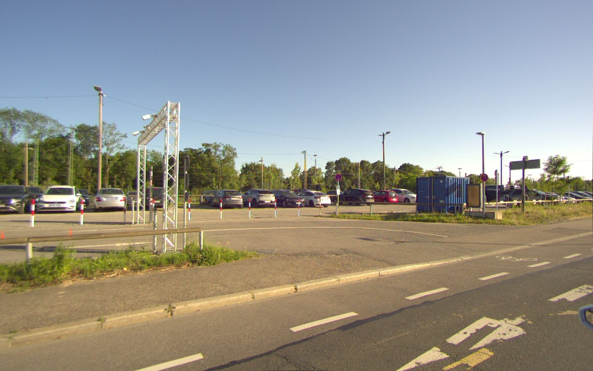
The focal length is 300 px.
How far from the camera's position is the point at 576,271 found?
245 inches

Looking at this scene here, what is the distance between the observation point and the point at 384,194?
32662mm

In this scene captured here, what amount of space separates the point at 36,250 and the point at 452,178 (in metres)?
19.8

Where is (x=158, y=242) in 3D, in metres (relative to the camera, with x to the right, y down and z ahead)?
(-3.90, 1.46, 8.44)

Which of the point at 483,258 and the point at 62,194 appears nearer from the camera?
the point at 483,258

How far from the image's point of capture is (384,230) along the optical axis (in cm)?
1221

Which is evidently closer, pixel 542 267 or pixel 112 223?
pixel 542 267

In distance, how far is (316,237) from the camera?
1011 centimetres

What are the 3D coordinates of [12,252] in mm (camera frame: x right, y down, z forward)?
(-6531, 1412, 6939)

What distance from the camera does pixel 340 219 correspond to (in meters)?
15.3

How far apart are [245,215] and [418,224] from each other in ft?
28.9

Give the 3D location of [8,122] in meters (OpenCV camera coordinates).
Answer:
(-75.82, -16.41, 79.42)

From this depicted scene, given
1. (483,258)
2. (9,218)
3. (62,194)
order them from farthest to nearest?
1. (62,194)
2. (9,218)
3. (483,258)

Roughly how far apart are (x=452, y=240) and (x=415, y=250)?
2.64 m

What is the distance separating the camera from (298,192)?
32.0 m

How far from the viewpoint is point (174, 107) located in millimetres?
7712

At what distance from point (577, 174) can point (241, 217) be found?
2557 centimetres

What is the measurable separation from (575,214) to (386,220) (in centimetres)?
1387

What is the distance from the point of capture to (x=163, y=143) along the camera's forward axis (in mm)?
7274

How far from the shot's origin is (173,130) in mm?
7478

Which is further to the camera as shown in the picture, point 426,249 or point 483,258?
point 426,249

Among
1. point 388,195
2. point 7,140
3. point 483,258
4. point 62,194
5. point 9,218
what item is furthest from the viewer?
point 7,140

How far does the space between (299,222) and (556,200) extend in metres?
24.0
